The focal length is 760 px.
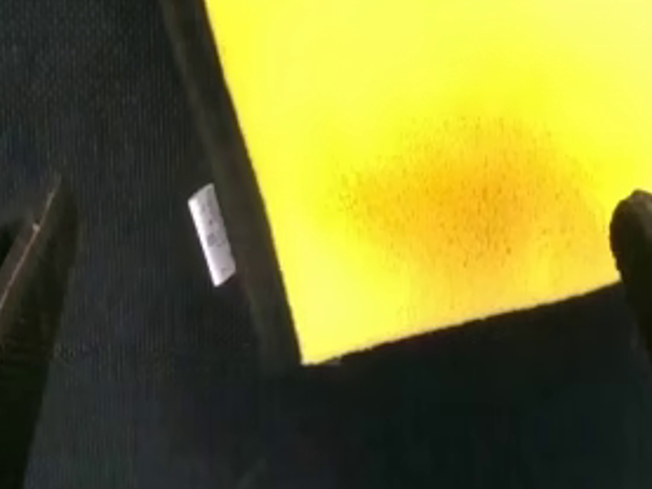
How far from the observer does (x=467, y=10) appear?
0.18 metres

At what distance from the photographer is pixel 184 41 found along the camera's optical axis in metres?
0.18

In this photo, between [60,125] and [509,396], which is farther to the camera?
[509,396]

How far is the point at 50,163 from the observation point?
18.6 cm

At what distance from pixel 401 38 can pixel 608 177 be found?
6.0 cm

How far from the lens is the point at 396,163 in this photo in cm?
18.6

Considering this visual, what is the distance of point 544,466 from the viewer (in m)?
0.23

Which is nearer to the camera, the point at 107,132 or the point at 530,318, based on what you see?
the point at 107,132

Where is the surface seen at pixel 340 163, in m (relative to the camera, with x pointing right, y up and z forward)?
(0.003, 0.020, 0.185)

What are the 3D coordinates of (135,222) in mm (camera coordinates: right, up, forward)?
(-49, 6, 193)

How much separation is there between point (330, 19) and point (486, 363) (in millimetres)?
104

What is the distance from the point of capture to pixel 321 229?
188mm

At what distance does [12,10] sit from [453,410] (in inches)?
6.19

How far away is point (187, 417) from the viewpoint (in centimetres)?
20.6

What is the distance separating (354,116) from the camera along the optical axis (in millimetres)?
183

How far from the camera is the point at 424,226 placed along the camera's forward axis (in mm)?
190

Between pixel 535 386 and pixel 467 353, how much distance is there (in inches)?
0.92

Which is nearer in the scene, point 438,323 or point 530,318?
point 438,323

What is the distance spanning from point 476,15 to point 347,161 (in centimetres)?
4.6

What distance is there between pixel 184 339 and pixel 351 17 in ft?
0.30

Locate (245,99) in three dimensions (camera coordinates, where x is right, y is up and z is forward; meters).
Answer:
(-0.019, 0.035, 0.181)
